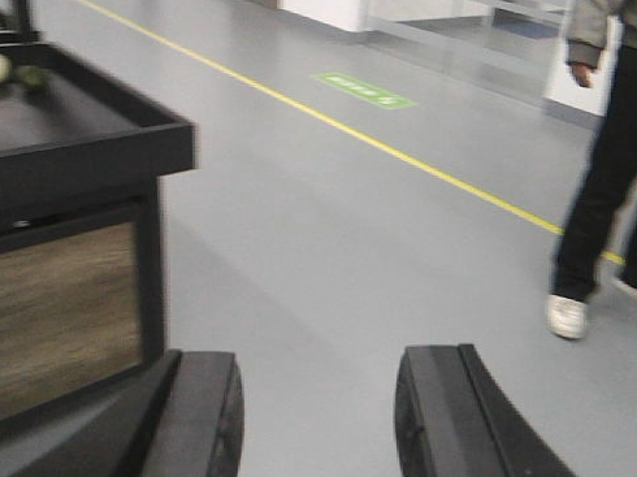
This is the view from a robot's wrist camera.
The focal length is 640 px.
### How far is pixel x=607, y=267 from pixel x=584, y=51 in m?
Approximately 1.04 metres.

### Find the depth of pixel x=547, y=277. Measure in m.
Approximately 2.36 metres.

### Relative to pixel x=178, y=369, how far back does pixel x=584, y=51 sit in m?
Approximately 1.60 metres.

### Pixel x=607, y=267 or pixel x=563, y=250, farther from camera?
Pixel x=607, y=267.

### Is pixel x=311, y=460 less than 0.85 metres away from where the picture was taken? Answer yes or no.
No.

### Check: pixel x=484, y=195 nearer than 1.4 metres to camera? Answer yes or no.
No.

